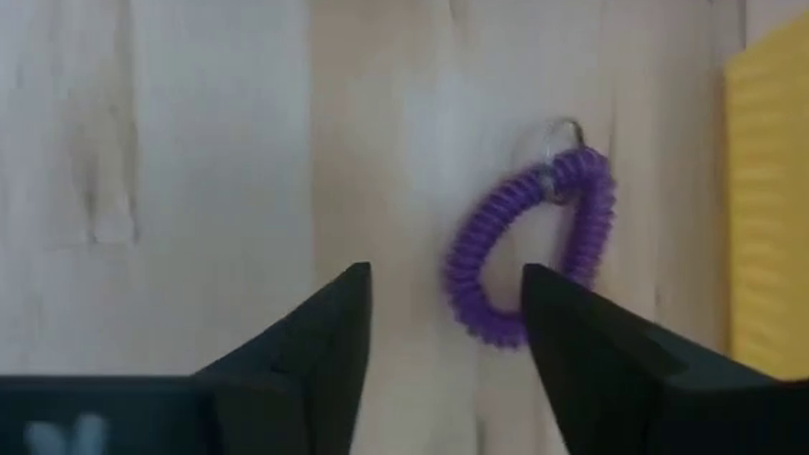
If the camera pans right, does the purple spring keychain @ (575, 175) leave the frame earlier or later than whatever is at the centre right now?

later

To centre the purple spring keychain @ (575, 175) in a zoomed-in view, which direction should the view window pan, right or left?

right

